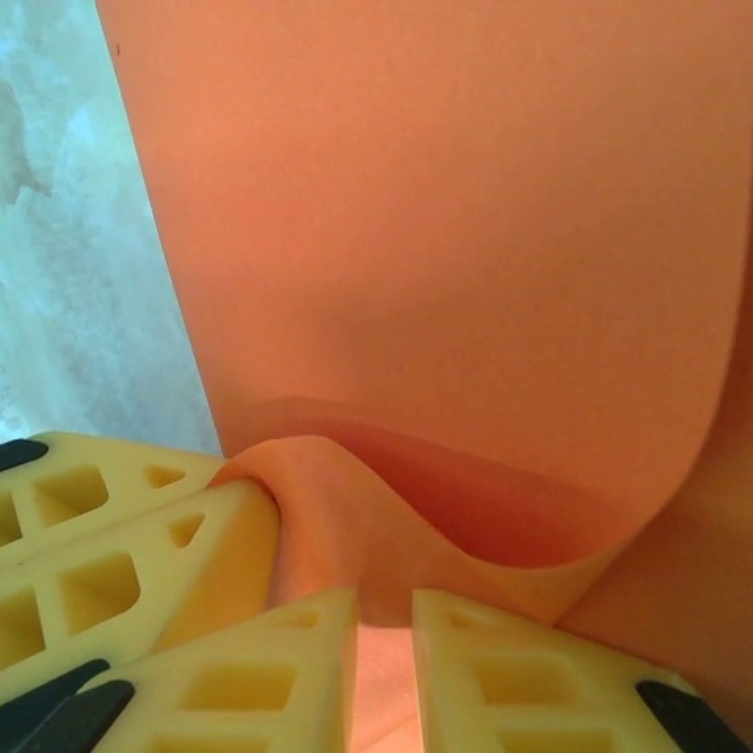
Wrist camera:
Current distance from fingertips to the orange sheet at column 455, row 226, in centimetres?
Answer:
Approx. 6.0 centimetres.
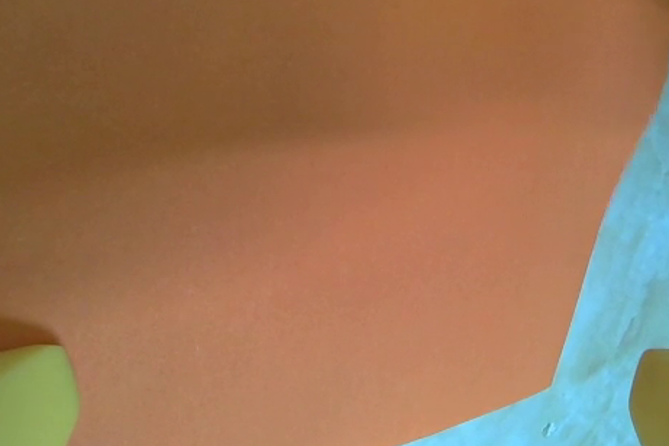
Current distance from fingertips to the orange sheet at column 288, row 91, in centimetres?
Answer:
Approx. 5.1 centimetres.
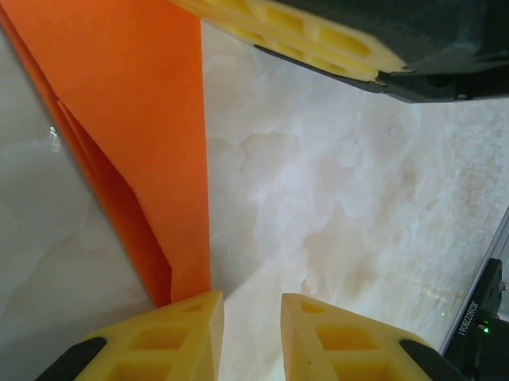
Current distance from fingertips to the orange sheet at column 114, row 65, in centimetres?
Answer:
Approx. 7.5 centimetres.
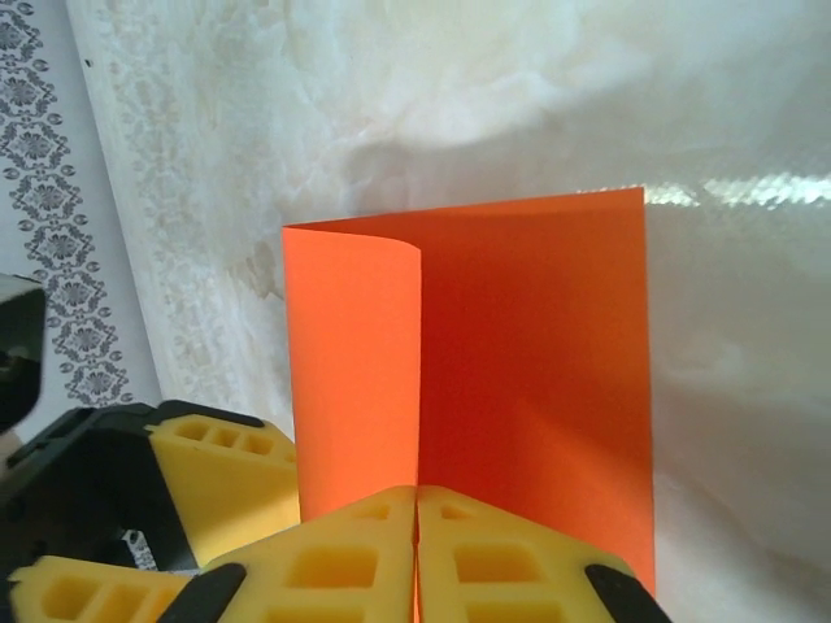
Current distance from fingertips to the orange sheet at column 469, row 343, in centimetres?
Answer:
Approx. 3.9 centimetres.
